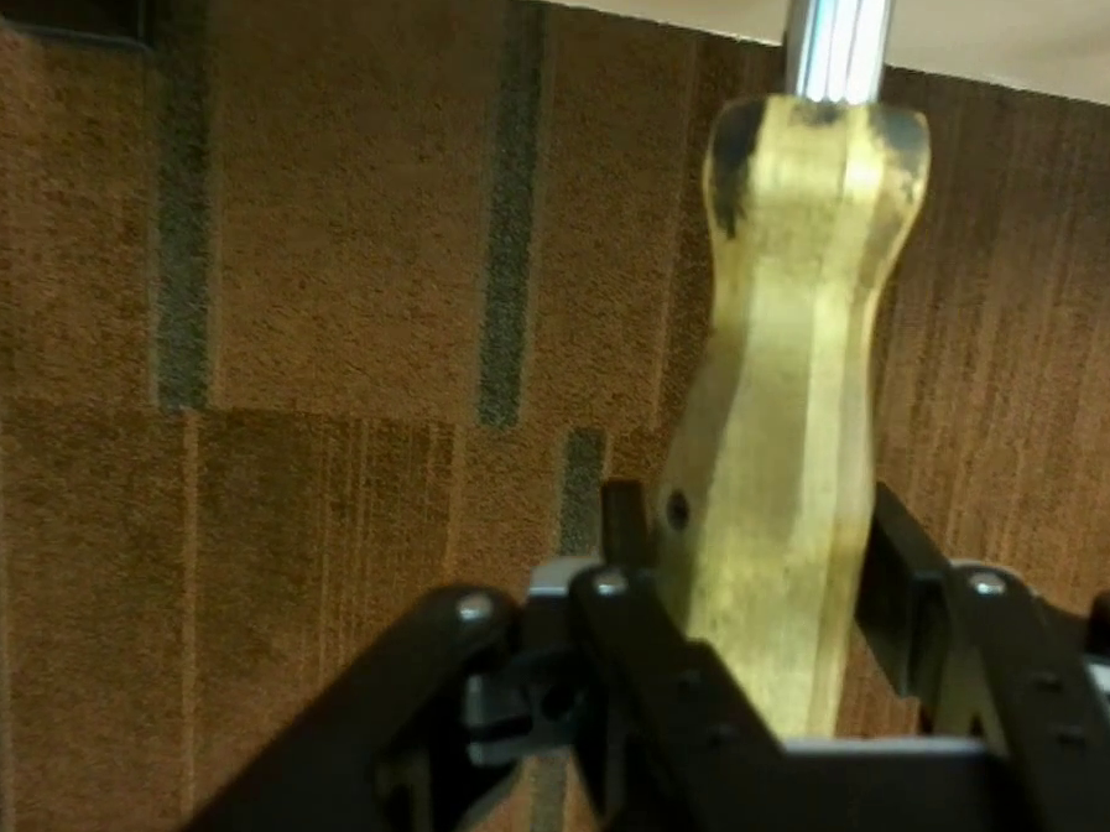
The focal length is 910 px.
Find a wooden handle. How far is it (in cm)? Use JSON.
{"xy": [793, 364], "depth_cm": 14.3}
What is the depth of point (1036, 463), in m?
1.086
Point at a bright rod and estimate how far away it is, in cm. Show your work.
Location: (839, 46)
Edges: (786, 48), (885, 48)
Apparent span = 885 - 786 = 99 px
Physical span ≈ 1.5 cm
Distance from the camera = focal length * physical span / apparent span = 910 * 1.5 / 99 = 13.8 cm
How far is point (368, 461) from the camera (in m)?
0.944
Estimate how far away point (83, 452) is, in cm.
88.4
